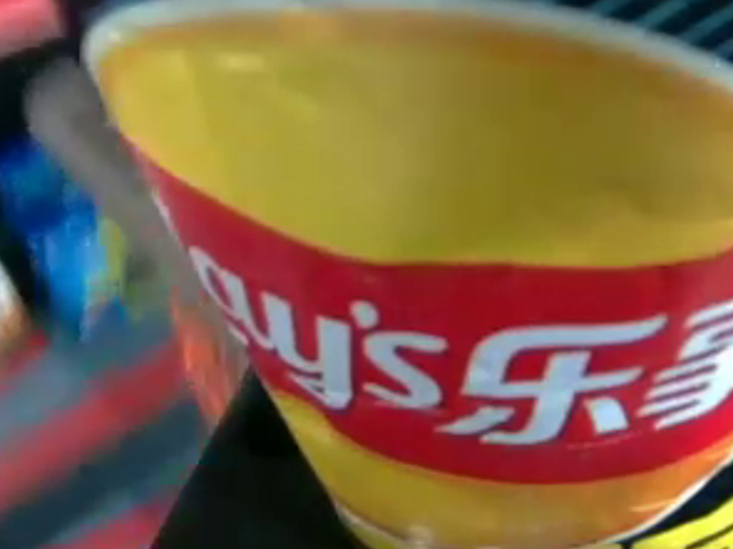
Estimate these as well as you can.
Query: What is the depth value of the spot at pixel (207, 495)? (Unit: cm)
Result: It's about 8.6 centimeters away.
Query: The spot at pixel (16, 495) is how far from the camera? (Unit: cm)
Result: I'd estimate 69.8 centimeters.
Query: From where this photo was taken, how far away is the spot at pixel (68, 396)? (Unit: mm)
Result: Maybe 707 millimeters.
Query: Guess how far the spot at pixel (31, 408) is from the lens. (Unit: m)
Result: About 0.699 meters from the camera.
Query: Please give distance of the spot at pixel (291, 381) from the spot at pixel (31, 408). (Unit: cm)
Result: About 69.7 centimeters.
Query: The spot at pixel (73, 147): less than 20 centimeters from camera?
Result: No.
